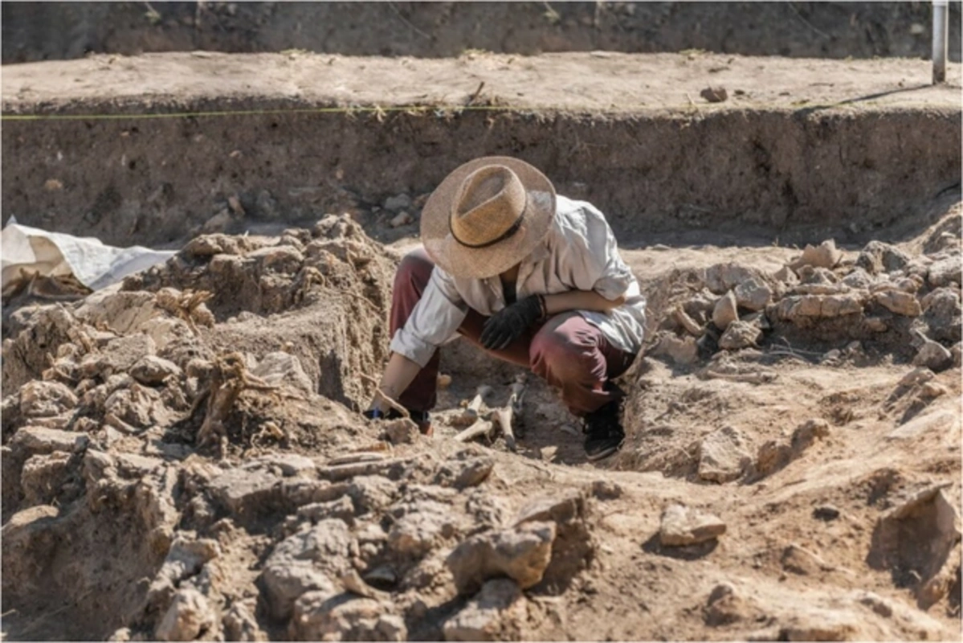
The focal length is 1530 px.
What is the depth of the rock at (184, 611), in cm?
364.8
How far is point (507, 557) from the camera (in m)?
3.61
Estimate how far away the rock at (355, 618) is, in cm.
357.8
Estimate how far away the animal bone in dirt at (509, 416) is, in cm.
682.8
